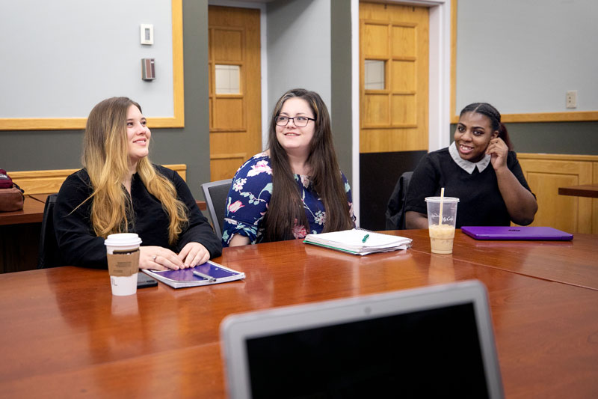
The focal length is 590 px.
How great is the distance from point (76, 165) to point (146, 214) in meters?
2.05

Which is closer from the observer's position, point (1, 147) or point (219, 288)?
point (219, 288)

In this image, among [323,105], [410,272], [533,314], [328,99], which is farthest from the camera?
[328,99]

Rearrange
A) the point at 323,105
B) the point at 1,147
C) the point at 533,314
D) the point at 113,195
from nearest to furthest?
the point at 533,314 < the point at 113,195 < the point at 323,105 < the point at 1,147

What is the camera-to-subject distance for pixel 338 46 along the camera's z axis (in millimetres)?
4574

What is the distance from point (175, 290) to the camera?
4.44 ft

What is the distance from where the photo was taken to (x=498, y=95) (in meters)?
4.87

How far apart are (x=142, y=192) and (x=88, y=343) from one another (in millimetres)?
1038

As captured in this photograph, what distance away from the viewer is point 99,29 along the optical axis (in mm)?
3756

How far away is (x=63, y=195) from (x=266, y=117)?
11.0 ft

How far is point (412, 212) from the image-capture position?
2512 mm

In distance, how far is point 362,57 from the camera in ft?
15.8

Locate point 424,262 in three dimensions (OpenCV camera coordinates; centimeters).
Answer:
(35, 18, 165)

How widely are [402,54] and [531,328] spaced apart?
168 inches

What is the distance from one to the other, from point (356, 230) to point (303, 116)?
60 centimetres

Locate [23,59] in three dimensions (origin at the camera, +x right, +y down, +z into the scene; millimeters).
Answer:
(-1664, -844, 3562)

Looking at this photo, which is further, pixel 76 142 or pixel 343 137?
pixel 343 137

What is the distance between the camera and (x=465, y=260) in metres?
1.67

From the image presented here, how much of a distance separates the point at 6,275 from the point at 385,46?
159 inches

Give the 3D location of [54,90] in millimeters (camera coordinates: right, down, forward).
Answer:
(-1520, -678, 3662)

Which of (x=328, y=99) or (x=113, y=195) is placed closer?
(x=113, y=195)

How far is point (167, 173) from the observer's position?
2.13 m

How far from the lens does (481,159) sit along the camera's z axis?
2.57m
